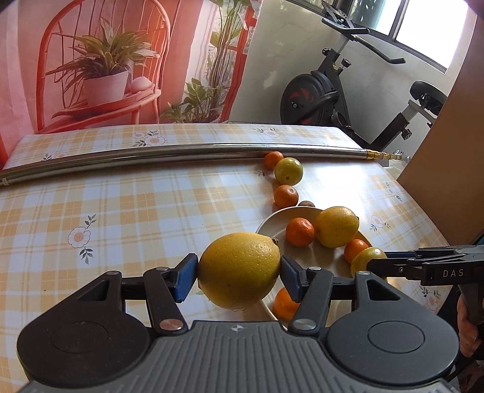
gripper opening for the yellow-green fruit seen at (237, 271) = 0.051 m
camera depth of the cream plate seen at (315, 254) = 0.281 m
range the cream plate seen at (315, 254) to the lemon seen at (288, 171) = 0.139 m
the lemon seen at (288, 171) distance from lens = 0.351 m
the exercise bike seen at (313, 99) ↔ the yellow-green fruit seen at (237, 271) distance = 1.325 m
the exercise bike seen at (313, 99) distance from lens = 1.180 m
range to the yellow-green fruit seen at (237, 271) = 0.126 m
